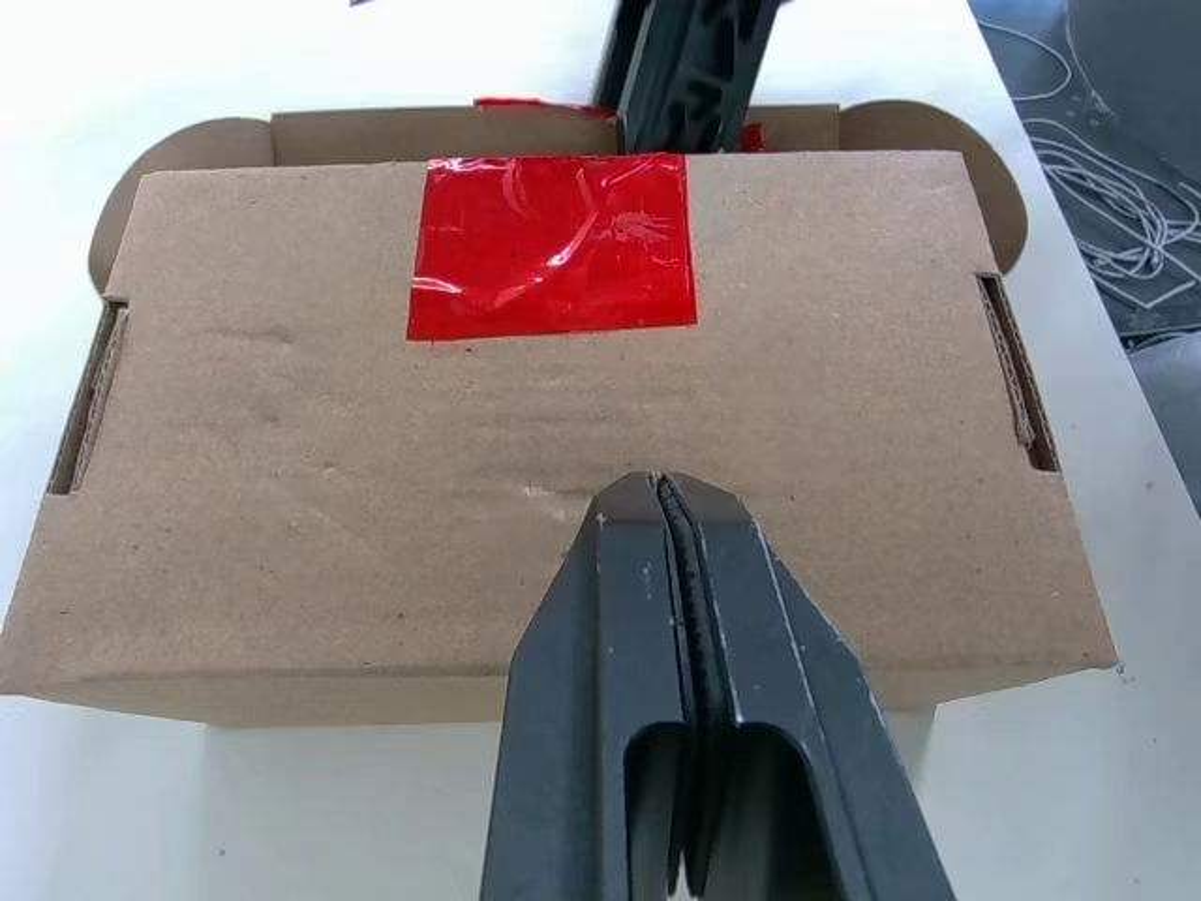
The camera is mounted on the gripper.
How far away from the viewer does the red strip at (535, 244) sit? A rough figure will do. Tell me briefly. 115 millimetres.
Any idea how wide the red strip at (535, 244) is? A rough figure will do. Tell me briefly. About 42 millimetres across.
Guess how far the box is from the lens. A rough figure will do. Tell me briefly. The box sits about 100 millimetres away.
